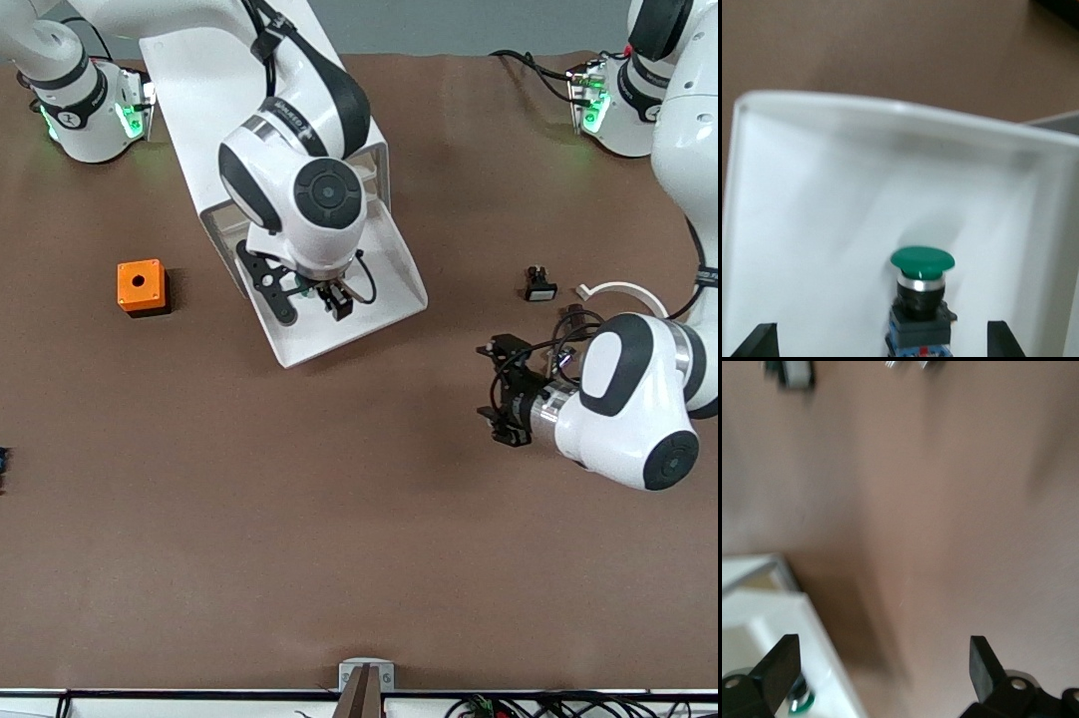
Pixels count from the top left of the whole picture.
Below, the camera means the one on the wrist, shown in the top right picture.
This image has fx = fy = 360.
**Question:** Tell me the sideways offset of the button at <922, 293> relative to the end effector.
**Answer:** The sideways correction needed to align the end effector with the button at <922, 293> is 2.1 centimeters right.

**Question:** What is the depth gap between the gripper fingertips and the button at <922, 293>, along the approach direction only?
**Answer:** The axial distance from the jaws to the button at <922, 293> is 5.2 centimeters.

